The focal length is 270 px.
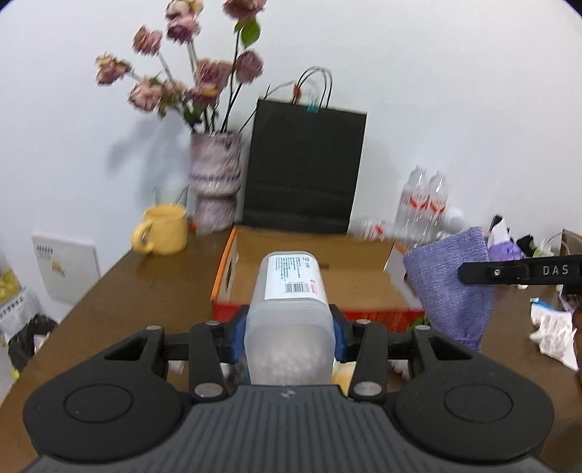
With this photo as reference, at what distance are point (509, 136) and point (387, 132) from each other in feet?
1.550

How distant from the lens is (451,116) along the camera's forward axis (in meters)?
0.629

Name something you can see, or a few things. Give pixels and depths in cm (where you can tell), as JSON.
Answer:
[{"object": "translucent plastic bottle", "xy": [291, 302]}, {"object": "yellow mug", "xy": [162, 229], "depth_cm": 50.1}, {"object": "open cardboard box", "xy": [363, 287], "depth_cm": 50.0}]

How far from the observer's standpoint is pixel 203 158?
574 mm

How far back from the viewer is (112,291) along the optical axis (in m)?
0.384

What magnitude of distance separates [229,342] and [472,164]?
88.1 cm

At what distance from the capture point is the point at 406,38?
0.542 m

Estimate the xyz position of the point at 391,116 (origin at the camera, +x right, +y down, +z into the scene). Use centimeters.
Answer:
(27.9, -34.5, 64.3)

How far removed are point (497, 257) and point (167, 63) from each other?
1.028m

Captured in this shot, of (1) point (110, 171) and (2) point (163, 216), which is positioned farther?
(1) point (110, 171)

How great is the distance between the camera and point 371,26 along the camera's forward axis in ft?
1.750

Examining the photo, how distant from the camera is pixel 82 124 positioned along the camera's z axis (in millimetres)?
633

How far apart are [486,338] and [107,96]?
1.130 meters

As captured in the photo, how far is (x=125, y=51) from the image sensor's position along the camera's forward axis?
1.798 feet

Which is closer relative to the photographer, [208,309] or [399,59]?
[208,309]

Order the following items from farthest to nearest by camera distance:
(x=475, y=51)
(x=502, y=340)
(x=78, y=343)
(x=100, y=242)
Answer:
(x=100, y=242)
(x=475, y=51)
(x=502, y=340)
(x=78, y=343)

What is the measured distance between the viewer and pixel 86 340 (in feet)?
0.912

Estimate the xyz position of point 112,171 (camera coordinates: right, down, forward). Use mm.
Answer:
(-554, -226, 705)
